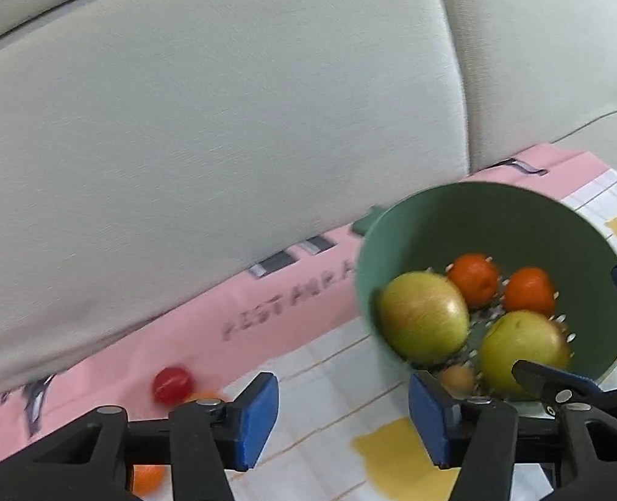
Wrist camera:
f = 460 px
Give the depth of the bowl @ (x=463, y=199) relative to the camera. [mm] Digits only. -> 351
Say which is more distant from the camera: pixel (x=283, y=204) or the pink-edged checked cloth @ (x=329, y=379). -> pixel (x=283, y=204)
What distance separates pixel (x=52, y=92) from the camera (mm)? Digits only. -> 325
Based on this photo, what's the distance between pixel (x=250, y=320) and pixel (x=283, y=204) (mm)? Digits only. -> 120
